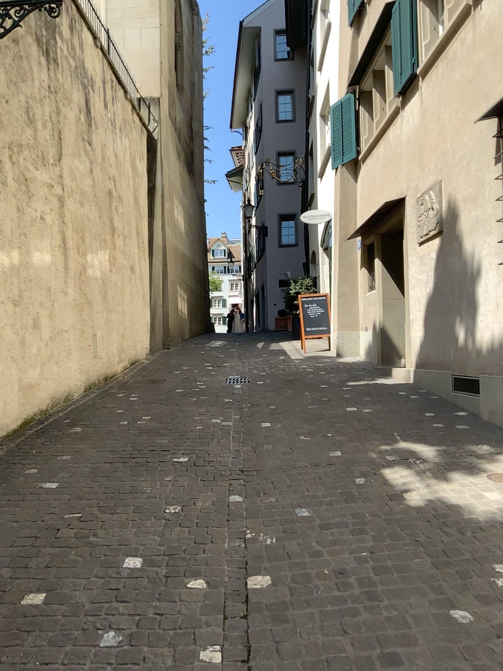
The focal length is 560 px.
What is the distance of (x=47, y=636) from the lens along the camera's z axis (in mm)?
2285

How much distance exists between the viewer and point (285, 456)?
4535mm

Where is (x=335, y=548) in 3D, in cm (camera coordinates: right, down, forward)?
(44, 115, 300)

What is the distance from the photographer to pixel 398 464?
13.9 ft

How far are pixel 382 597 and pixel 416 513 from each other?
37.3 inches

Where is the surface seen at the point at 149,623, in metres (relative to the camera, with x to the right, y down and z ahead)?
(-0.44, 1.24, 2.39)

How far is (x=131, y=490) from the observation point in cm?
384

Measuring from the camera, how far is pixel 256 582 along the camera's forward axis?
270 cm

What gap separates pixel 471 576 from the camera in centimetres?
267

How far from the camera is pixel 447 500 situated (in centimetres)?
356

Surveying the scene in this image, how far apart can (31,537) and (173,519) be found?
2.63ft

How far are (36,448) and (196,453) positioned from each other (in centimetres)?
139

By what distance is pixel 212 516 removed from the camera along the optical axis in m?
3.44

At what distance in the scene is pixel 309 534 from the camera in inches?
124

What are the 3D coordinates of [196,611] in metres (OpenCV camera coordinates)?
(-0.25, 1.23, 2.49)
